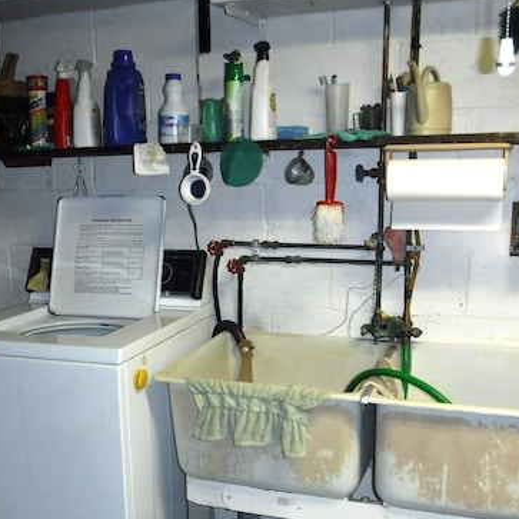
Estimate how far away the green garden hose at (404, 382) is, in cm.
174.4
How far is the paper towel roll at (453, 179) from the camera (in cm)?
168.1
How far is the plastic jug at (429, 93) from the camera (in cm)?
176.1
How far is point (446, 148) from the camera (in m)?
1.731
